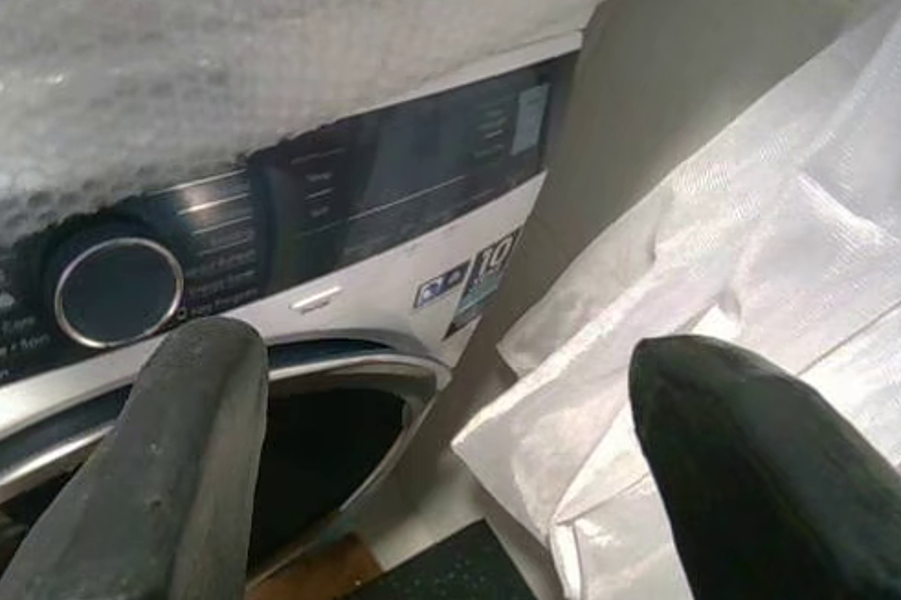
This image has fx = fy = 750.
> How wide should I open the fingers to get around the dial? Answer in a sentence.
The width across the dial works out to 4.9 centimetres.
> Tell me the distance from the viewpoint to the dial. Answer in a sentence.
Relative to the camera, the dial sits at a depth of 28.1 centimetres.
